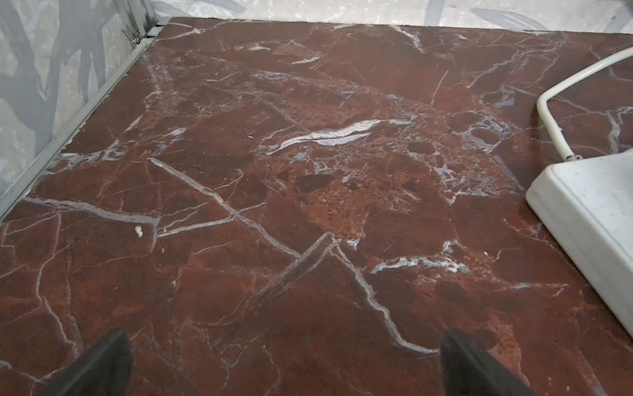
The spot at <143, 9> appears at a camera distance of 38.8 centimeters.
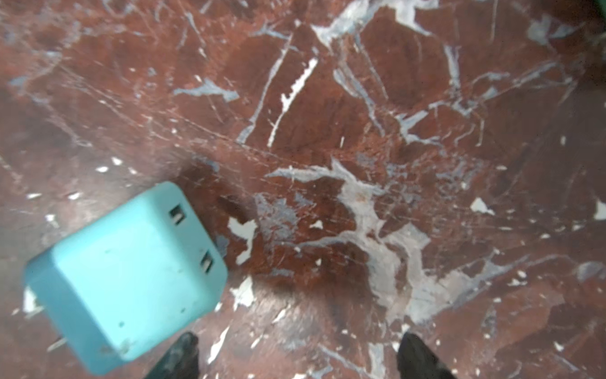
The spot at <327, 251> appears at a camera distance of 11.8 centimeters.
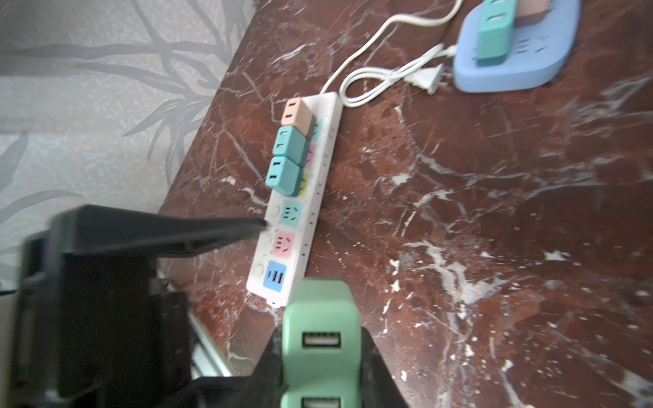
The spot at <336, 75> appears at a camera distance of 39.1 centimeters.
